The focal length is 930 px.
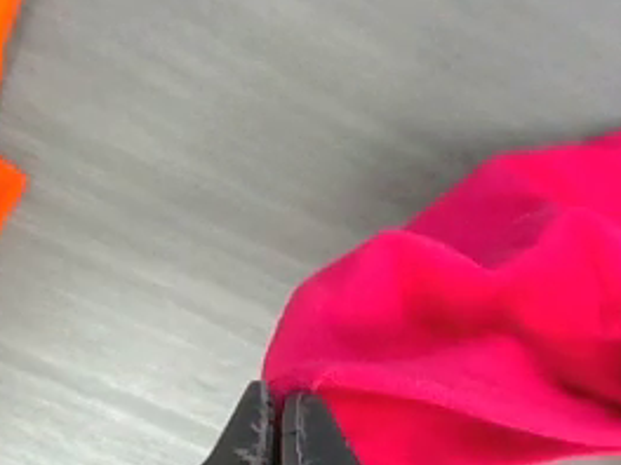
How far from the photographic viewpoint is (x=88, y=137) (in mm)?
367

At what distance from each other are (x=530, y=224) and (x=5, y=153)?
0.204 m

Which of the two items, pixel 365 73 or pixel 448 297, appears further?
pixel 365 73

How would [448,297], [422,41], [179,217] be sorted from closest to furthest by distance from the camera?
1. [448,297]
2. [179,217]
3. [422,41]

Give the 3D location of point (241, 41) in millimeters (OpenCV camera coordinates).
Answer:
(-28, -78, 385)

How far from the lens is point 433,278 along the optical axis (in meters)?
0.322

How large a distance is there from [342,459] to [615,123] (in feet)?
1.203

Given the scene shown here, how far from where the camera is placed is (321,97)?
1.295 ft

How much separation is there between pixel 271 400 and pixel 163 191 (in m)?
0.250

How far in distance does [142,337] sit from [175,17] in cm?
13.0

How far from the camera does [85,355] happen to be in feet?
1.203

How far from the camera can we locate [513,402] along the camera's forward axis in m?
0.335

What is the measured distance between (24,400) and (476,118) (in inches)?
8.94

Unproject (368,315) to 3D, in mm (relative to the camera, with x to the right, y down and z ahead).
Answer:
(20, 29, 315)

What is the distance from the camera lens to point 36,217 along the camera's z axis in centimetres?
36.1

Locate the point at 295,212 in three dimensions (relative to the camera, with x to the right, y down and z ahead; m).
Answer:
(-0.006, -0.008, 0.392)

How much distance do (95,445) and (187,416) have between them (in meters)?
0.039

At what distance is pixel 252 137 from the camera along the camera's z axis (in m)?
0.386

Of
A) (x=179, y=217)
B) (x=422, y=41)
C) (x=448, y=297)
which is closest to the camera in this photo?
(x=448, y=297)

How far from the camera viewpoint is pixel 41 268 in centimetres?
36.2

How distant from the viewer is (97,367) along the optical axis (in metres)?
0.368
